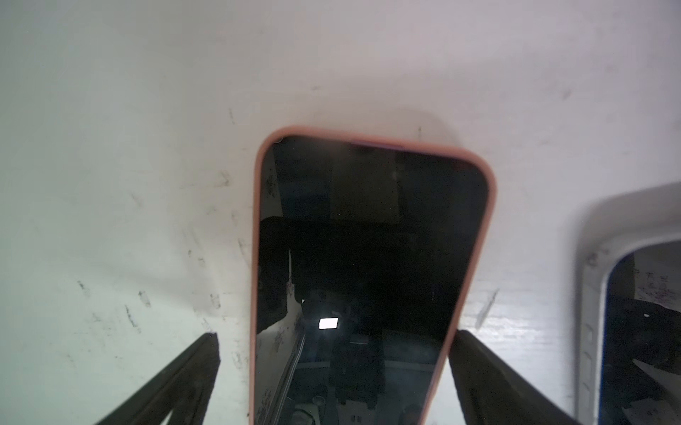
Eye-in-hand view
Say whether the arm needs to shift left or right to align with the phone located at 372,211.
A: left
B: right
B
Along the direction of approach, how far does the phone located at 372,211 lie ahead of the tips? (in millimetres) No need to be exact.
5mm
